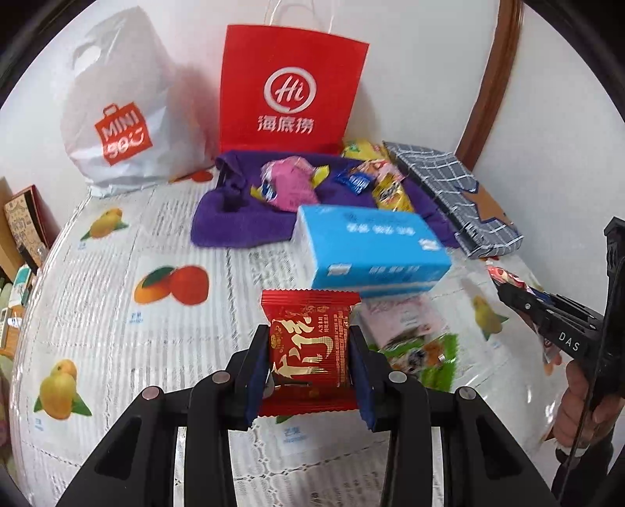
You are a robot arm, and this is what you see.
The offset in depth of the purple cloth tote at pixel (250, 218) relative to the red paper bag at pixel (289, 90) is -6.3 centimeters.
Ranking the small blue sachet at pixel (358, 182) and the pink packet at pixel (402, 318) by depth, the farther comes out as the small blue sachet.
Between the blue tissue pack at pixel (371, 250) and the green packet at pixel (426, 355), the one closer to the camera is the green packet.
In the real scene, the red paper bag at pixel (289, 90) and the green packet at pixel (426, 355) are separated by 40.6 centimeters, point to point.
